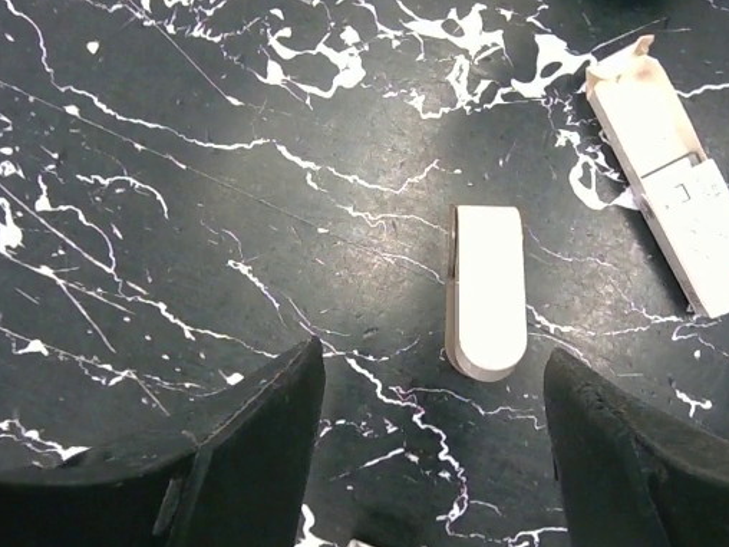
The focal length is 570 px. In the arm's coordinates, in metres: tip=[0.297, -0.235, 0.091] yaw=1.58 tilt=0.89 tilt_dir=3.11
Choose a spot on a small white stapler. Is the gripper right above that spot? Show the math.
Small white stapler: at (487, 307)
Spot straight below the gripper: (425, 340)
Offset right in the picture ≈ 0.020 m
Offset up in the picture ≈ 0.014 m
Picture right, in the arm's axes = (cos(yaw), sin(yaw)) = (cos(1.58), sin(1.58)) = (-0.009, 1.000)
Picture up, in the arm's axes = (-sin(yaw), cos(yaw)) = (-1.000, -0.009)
Move = offset right * picture right + offset up * picture up = 0.020 * (-0.009, 1.000) + 0.014 * (-1.000, -0.009) = (-0.014, 0.020) m
Target = tip + move = (0.297, -0.235) + (-0.014, 0.020) = (0.283, -0.215) m
Distance to move = sqrt((-0.014)^2 + 0.020^2) = 0.024 m
Lined up (within 0.02 m)? 0.024 >= 0.02, so no
